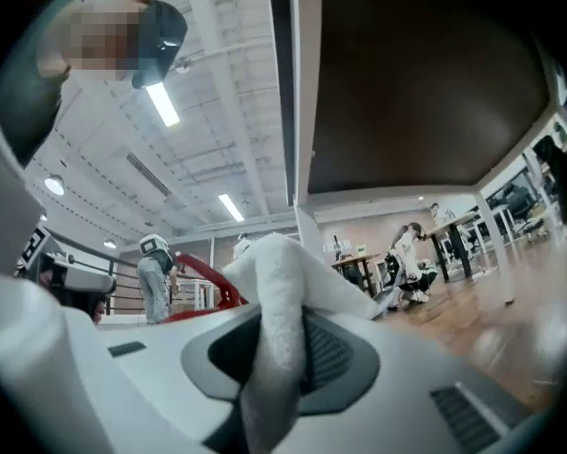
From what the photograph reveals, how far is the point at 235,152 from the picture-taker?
8.502ft

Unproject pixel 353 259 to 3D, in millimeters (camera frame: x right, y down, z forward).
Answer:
(1063, 488, 2018)

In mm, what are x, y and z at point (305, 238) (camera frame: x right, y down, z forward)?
(58, 30, 367)

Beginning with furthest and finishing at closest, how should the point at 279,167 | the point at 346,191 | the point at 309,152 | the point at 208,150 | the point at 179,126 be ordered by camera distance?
1. the point at 279,167
2. the point at 208,150
3. the point at 179,126
4. the point at 346,191
5. the point at 309,152

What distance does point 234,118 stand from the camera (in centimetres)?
173.2

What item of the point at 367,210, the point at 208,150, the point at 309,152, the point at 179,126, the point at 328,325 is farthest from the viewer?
the point at 367,210

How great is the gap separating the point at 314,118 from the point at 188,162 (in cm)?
330.5

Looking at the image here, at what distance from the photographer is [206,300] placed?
3.436 metres

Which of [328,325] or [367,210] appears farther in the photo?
[367,210]

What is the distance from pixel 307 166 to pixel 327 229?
4.400m

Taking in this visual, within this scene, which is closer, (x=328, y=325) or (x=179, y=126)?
(x=328, y=325)

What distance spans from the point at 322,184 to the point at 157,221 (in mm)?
5663

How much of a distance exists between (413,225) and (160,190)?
4.628 meters

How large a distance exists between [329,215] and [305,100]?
4632mm

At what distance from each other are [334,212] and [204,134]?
4044 mm

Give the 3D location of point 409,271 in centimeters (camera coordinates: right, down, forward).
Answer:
(122.3, 42.8, 109.9)

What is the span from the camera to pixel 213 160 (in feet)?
8.662

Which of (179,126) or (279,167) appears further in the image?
(279,167)

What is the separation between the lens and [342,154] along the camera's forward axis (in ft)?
1.015

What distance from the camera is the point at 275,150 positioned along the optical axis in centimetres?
269.3

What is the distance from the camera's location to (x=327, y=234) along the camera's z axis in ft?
14.409

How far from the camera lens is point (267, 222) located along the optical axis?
14.887ft

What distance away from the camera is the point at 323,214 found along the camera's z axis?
178.66 inches
